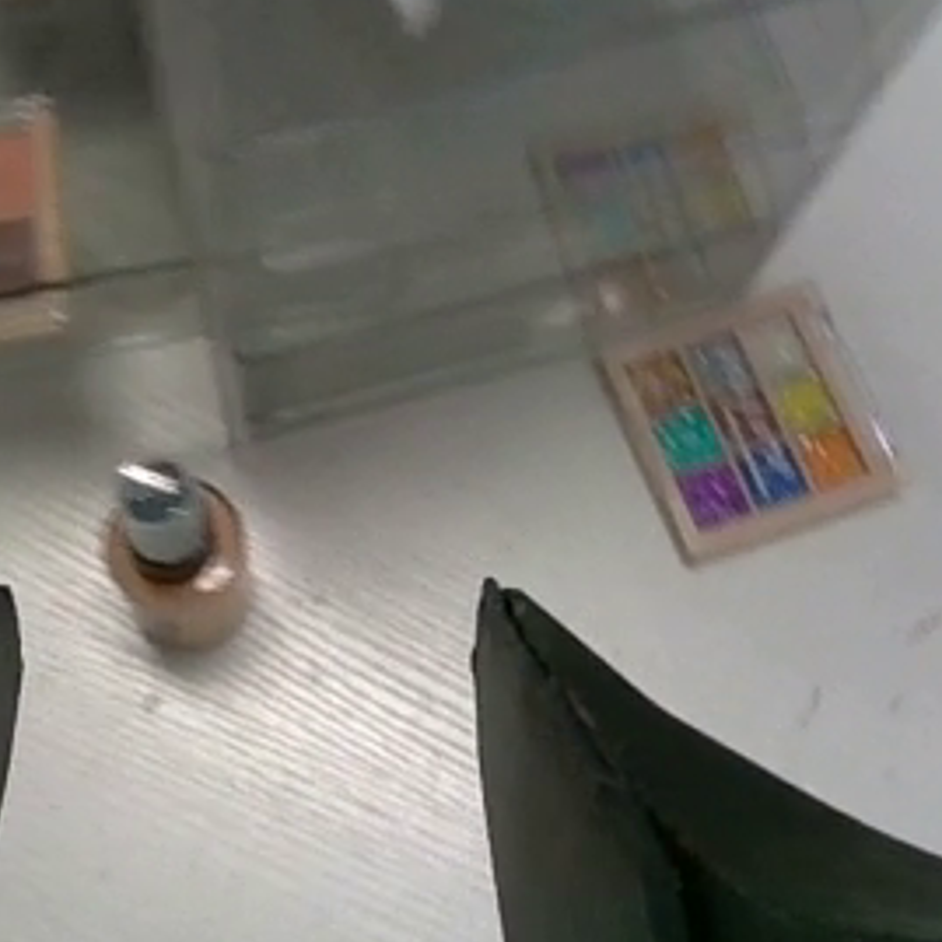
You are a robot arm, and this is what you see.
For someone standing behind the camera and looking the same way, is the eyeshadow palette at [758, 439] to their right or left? Right
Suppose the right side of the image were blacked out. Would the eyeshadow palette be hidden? Yes
